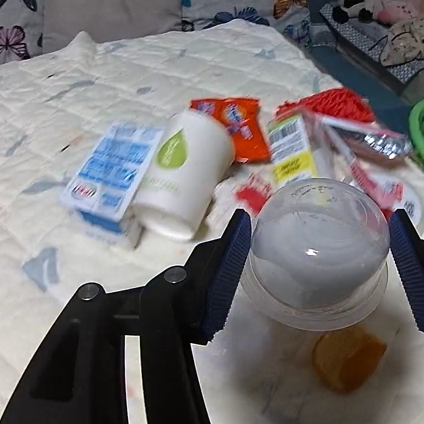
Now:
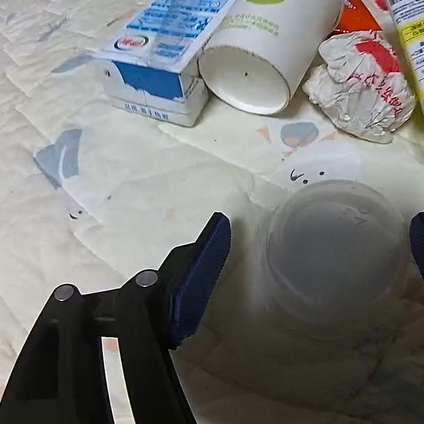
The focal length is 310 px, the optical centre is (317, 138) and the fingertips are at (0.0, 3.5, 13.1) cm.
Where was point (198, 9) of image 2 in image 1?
[128, 160]
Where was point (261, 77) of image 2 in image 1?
[173, 220]
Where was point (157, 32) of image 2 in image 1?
[101, 182]
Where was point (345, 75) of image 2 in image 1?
[227, 217]
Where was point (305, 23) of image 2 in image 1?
[200, 177]
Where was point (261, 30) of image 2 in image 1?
[168, 191]
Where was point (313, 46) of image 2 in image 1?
[208, 193]
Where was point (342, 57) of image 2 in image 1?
[226, 202]
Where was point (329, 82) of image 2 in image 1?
[220, 219]
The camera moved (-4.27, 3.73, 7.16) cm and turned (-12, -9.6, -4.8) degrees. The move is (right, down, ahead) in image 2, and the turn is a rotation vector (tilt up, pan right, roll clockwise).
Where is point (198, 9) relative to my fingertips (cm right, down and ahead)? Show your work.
In image 1: (128, 160)
Lens distortion: too large to triangulate
Depth by eye ≈ 16.8 cm
Right of the camera ≈ -7.3 cm
Down from the camera ≈ -7.9 cm
Offset = (right, down, depth) - fingertips = (-7.3, -7.9, 16.8) - (0.0, 3.5, 13.1) = (-7.3, -11.4, 3.7) cm
If I closed now, would that point be between the fingertips? no
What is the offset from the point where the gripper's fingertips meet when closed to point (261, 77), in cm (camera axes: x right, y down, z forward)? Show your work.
In image 1: (173, 220)
Lens distortion: too large to triangulate
Depth by eye ≈ 14.6 cm
Right of the camera = (x - centre x) · depth / focal length = (261 - 317) · 14.6 / 310 = -2.6 cm
Down from the camera = (y - centre y) · depth / focal length = (77 - 138) · 14.6 / 310 = -2.9 cm
Offset = (right, down, depth) - fingertips = (-2.6, -2.9, 14.6) - (0.0, 3.5, 13.1) = (-2.6, -6.4, 1.5) cm
If I closed now, would that point be between the fingertips? no
